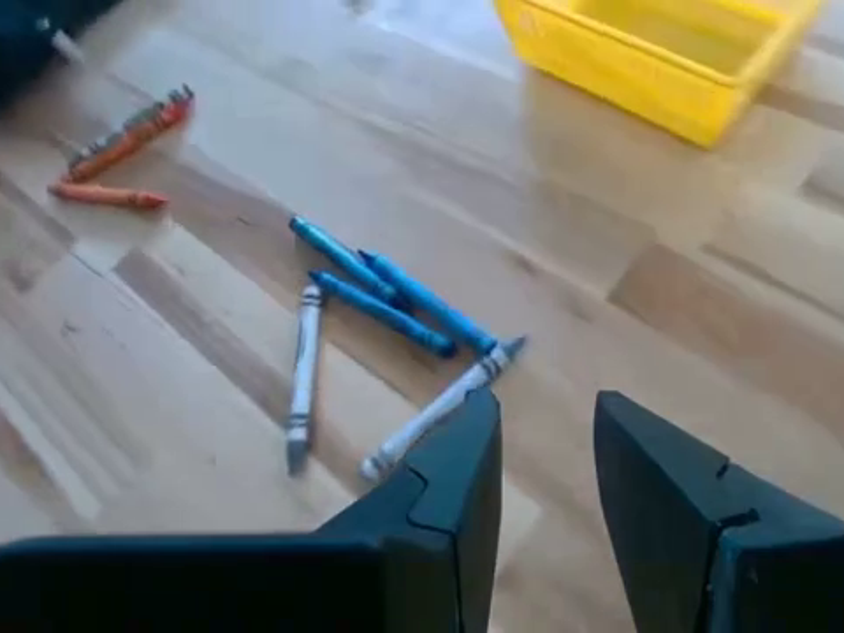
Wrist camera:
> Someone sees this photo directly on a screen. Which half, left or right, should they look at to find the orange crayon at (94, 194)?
Left
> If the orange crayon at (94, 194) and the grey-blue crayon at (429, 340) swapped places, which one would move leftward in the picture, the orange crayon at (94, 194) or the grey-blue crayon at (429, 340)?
The grey-blue crayon
